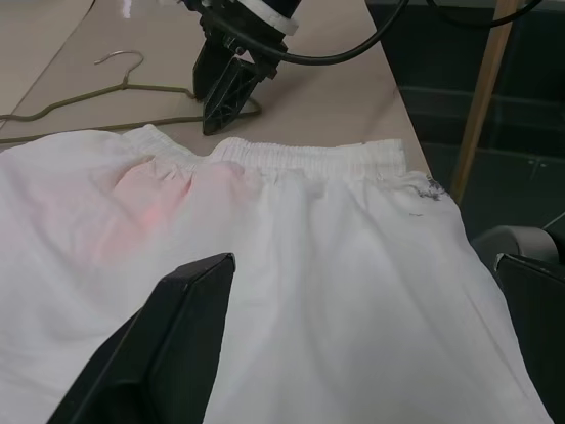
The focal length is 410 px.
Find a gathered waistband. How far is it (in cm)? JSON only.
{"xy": [374, 159], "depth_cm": 29.5}
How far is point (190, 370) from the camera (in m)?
0.073
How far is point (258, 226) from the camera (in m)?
0.258
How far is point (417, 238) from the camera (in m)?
0.252
